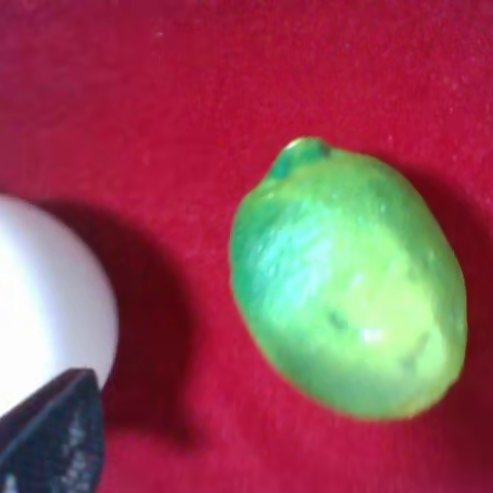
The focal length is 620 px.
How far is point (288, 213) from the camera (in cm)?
16.3
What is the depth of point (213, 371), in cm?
22.8
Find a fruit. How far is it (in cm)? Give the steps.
Pixel: (348, 280)
Edge pixels: (244, 199), (461, 369)
Size in pixels = sqrt((461 - 244)**2 + (369 - 199)**2) = 276 px
Actual size ~ 7.5 cm
Depth = focal length * actual size / size in pixels = 620 * 7.5 / 276 = 16.8 cm
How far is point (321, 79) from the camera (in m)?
0.207
